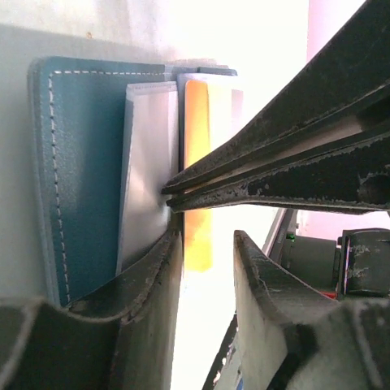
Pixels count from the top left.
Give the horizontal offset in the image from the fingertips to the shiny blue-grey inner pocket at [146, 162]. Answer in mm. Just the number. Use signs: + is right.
-19
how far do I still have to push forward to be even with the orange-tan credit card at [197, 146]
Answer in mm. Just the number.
25
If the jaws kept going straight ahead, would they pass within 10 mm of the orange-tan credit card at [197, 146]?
No.
